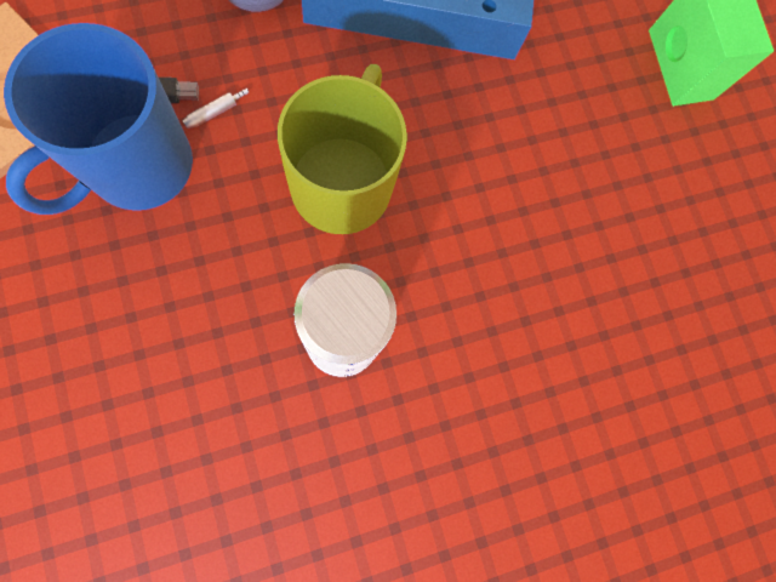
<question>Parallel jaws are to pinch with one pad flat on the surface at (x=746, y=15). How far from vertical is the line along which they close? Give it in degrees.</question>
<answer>0</answer>
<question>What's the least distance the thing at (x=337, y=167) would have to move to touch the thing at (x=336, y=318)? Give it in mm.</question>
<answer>54</answer>
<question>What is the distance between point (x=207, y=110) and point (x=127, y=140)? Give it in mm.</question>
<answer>118</answer>
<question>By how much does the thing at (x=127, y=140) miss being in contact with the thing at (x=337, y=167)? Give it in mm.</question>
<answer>71</answer>
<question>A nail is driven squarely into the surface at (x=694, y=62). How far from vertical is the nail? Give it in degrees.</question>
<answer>90</answer>
